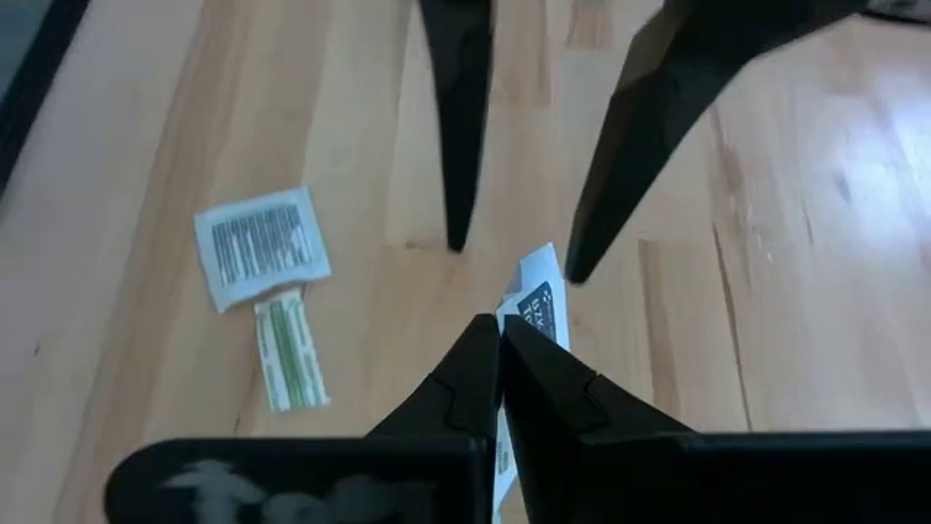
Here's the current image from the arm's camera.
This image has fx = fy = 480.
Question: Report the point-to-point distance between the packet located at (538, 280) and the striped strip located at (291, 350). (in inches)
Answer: 5.2in

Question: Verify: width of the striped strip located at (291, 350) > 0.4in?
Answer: Yep

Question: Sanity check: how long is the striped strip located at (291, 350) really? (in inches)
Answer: 2.1in

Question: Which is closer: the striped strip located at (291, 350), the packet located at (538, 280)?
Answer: The packet

